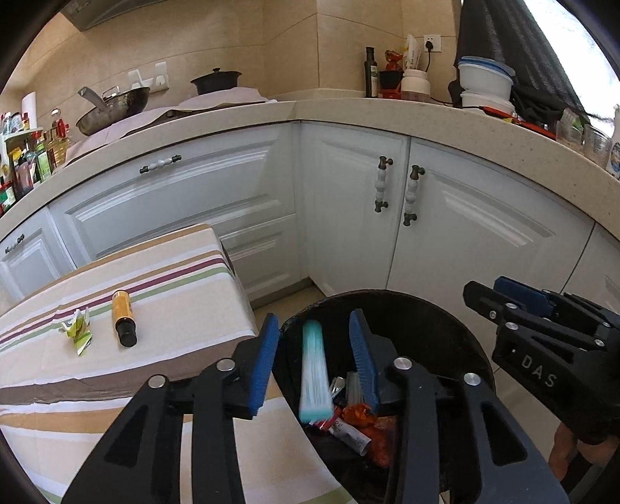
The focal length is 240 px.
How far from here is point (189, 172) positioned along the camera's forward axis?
0.555m

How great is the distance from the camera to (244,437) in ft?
0.389

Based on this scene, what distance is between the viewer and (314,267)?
93.9 cm

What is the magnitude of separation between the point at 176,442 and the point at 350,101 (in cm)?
54.4

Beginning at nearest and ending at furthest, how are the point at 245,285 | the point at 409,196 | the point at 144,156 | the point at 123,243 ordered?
the point at 409,196 < the point at 144,156 < the point at 123,243 < the point at 245,285

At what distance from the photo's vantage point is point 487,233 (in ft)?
0.981

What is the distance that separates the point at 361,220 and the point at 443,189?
0.825 feet

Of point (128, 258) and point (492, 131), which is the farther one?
point (128, 258)

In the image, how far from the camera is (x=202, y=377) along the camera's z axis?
68 mm

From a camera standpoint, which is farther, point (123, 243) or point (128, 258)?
point (123, 243)

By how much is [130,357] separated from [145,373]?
28 mm

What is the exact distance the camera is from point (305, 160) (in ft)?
2.296

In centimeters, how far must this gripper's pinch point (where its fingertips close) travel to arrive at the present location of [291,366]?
19.7

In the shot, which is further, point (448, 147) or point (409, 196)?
point (409, 196)

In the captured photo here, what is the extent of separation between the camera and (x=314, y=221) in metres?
0.791

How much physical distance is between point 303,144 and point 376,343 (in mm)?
702

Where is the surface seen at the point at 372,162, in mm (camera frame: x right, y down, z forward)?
(126, -209, 470)

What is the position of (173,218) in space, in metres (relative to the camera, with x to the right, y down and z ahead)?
(-0.406, -0.120, 0.595)

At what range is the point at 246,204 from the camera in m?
0.705

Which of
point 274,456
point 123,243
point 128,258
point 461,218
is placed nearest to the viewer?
point 274,456

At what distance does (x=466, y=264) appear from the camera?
0.353m

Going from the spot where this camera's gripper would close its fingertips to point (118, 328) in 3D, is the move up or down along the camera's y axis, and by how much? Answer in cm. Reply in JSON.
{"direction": "down", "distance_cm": 3.1}

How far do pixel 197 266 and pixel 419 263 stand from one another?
0.408 metres

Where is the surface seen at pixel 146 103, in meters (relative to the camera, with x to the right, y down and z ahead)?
(-0.623, -0.584, 0.572)

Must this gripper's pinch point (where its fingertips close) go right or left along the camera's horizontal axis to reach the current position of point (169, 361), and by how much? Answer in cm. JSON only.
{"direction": "left", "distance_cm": 12.1}

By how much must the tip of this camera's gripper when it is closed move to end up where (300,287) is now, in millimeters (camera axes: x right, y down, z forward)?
(-54, 86, 913)

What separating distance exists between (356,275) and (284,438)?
58.9 centimetres
